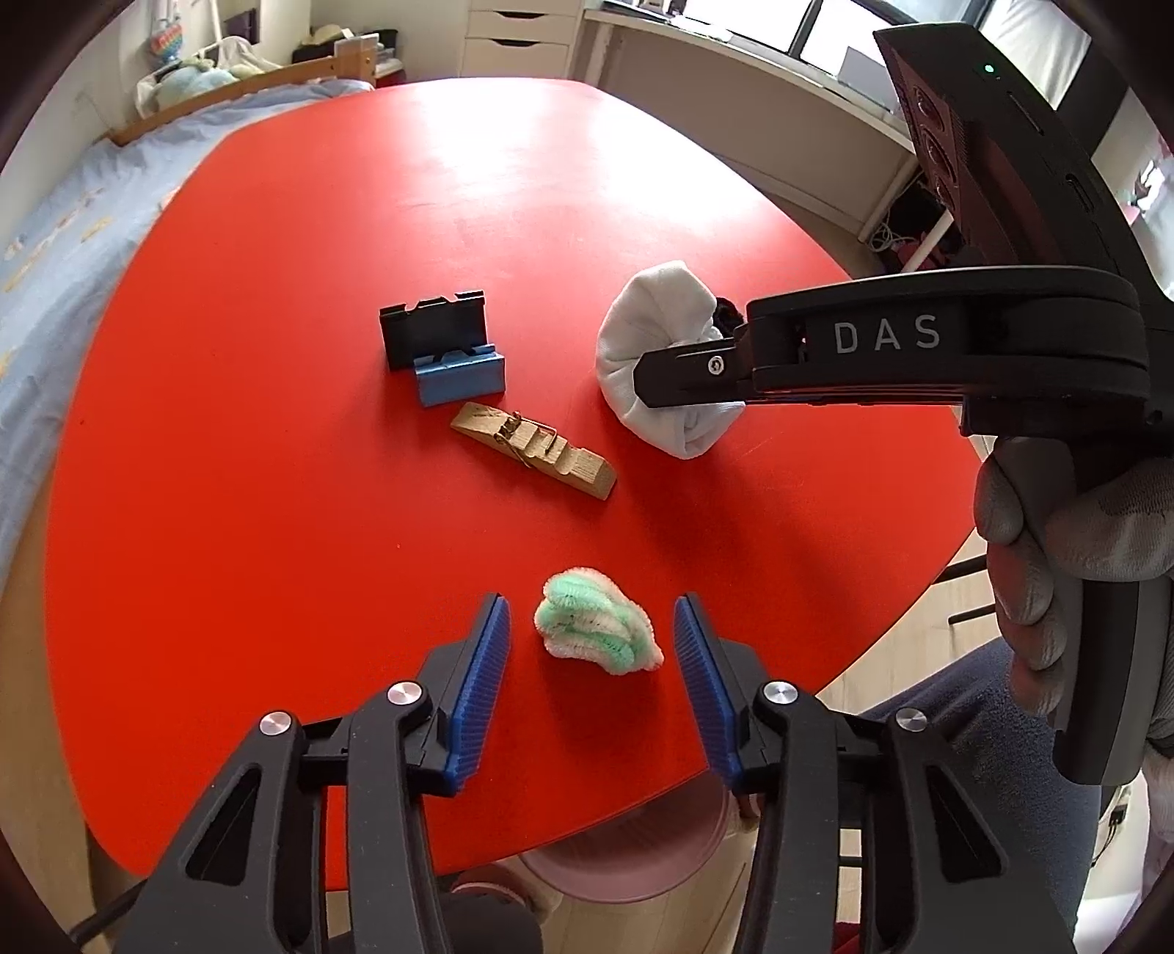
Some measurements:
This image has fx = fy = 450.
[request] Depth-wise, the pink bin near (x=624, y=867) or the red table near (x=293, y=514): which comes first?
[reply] The red table is the nearer one.
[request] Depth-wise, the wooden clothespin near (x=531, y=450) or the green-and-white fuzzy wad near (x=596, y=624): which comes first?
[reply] The green-and-white fuzzy wad is the nearer one.
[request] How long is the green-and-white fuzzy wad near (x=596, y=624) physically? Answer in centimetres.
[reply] close to 3.3 centimetres
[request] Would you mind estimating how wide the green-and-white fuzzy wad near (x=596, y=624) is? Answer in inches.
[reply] 0.9 inches or so.
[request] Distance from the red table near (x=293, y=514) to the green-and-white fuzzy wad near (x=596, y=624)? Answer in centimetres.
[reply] I get 10.4 centimetres.
